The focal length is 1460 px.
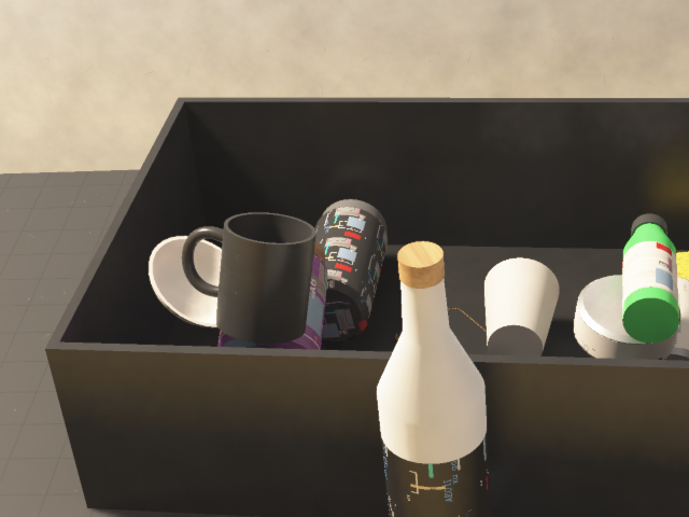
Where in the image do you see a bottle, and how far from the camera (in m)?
(649, 282), 1.142 m

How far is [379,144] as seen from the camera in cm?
143.7

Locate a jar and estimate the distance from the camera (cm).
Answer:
(350, 265), 136.0 cm

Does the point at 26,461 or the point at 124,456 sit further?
the point at 26,461

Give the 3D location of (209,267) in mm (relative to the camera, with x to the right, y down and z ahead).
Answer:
(-116, 8, 1265)

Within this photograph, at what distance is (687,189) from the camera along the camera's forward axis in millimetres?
1408

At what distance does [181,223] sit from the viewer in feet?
4.74

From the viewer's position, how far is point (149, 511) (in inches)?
48.02

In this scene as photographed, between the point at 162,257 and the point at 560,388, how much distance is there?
36.7 cm

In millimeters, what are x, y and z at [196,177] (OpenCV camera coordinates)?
(-150, -83, 1492)

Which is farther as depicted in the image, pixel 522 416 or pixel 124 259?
pixel 124 259

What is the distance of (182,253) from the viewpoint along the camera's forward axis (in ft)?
3.95

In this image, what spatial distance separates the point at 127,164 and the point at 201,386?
0.79 metres

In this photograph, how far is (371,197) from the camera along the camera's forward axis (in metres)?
1.48

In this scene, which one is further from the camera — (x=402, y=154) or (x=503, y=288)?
(x=402, y=154)

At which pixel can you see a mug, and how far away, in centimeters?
(258,276), 115.1 centimeters

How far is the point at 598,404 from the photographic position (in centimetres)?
107.5

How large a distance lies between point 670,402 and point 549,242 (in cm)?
42.6

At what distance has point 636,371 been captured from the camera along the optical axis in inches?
41.40

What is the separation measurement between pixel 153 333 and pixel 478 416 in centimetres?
44.6
